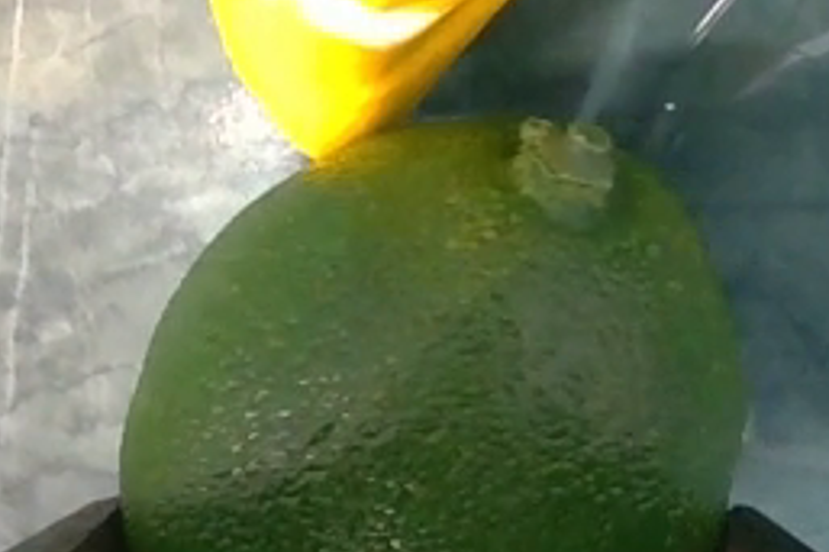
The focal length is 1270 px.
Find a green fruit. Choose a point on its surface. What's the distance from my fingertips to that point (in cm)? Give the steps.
Where the fingertips would meet: pixel (418, 531), depth ≈ 14.9 cm
Green fruit: pixel (433, 421), depth ≈ 11.5 cm
Forward = object depth - fingertip depth = 11.5 - 14.9 = -3.4 cm
Right of the fingertips ≈ 0.3 cm
Down from the fingertips ≈ -1.4 cm
Total distance = sqrt(forward^2 + right^2 + down^2) = sqrt((-3.4)^2 + 0.3^2 + (-1.4)^2) = 3.7 cm
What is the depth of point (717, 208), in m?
0.15
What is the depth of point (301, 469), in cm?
11.7
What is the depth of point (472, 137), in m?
0.12
